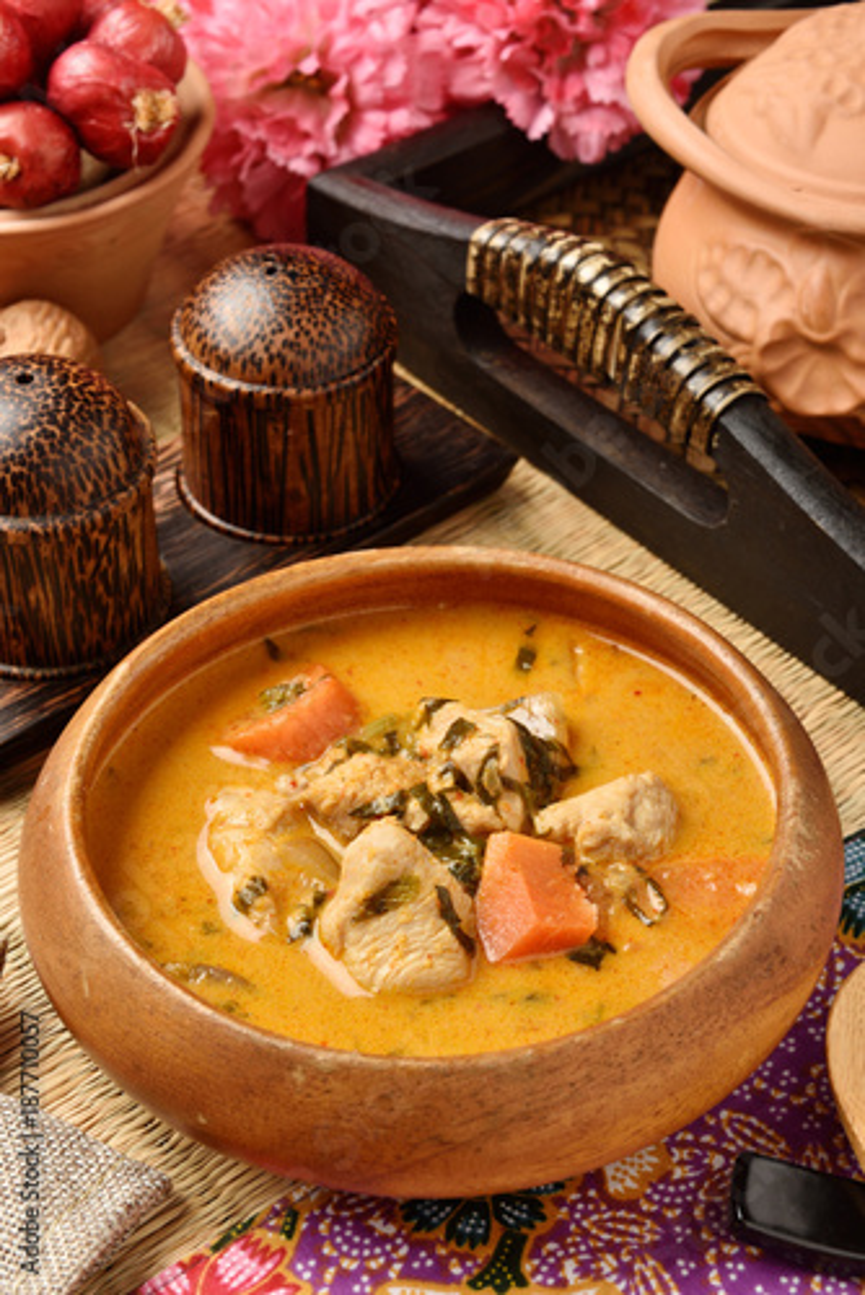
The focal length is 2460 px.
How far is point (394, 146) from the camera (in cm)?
75.6
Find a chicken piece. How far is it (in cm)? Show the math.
Pixel: (400, 915)
Opposite edges: (361, 835), (436, 990)
Size in pixels = √((436 − 361)² + (990 − 835)²) = 172 px
Physical size ≈ 3.6 cm
Distance from the camera = focal length × physical size ÷ size in pixels = 2460 × 3.6 ÷ 172 = 51.5 cm
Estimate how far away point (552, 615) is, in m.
0.58
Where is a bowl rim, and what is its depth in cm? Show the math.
Pixel: (524, 563)
Opposite edges: (66, 780), (811, 757)
Size in pixels = √((811 − 66)² + (780 − 757)²) = 745 px
Physical size ≈ 16.4 cm
Distance from the camera = focal length × physical size ÷ size in pixels = 2460 × 16.4 ÷ 745 = 54.2 cm
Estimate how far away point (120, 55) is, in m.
0.68
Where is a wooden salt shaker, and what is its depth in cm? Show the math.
Pixel: (286, 394)
Opposite edges: (280, 244), (291, 540)
Size in pixels = √((291 − 280)² + (540 − 244)²) = 296 px
Physical size ≈ 7.6 cm
Distance from the camera = focal length × physical size ÷ size in pixels = 2460 × 7.6 ÷ 296 = 63.2 cm
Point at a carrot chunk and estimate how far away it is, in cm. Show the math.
Pixel: (529, 900)
Opposite edges: (498, 832), (552, 951)
Size in pixels = √((552 − 498)² + (951 − 832)²) = 131 px
Physical size ≈ 2.7 cm
Distance from the camera = focal length × physical size ÷ size in pixels = 2460 × 2.7 ÷ 131 = 50.7 cm
